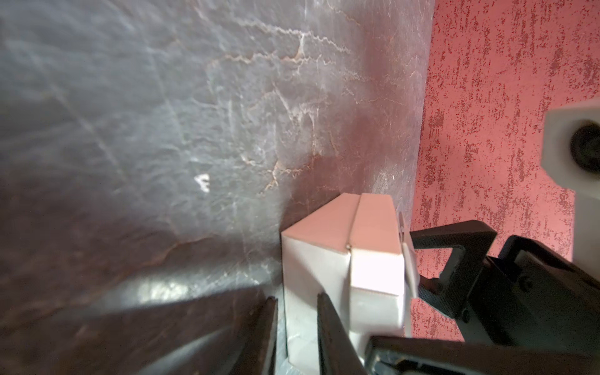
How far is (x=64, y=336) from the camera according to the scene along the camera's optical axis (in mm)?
43

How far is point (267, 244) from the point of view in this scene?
0.092 meters

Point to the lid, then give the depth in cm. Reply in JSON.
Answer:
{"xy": [376, 233], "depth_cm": 9.3}

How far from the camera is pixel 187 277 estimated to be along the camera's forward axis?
0.063m

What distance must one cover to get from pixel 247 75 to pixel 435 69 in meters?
0.622

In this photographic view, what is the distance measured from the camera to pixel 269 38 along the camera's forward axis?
3.17 inches

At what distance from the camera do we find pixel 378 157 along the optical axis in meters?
0.230

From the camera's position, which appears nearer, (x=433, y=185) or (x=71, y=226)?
(x=71, y=226)

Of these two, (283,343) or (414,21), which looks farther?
(414,21)

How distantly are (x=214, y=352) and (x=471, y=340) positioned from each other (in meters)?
0.155

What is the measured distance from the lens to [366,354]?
0.085m

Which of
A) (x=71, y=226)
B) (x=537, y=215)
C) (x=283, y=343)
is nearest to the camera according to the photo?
(x=71, y=226)

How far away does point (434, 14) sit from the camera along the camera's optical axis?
0.516 metres

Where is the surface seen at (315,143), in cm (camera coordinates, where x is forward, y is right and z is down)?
(11.7, 1.0, -2.2)

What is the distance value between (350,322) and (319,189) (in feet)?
0.212

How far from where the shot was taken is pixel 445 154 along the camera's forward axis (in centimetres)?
52.6

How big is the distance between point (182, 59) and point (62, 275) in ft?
0.173

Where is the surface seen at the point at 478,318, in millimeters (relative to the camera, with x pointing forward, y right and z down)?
(132, 113, 78)
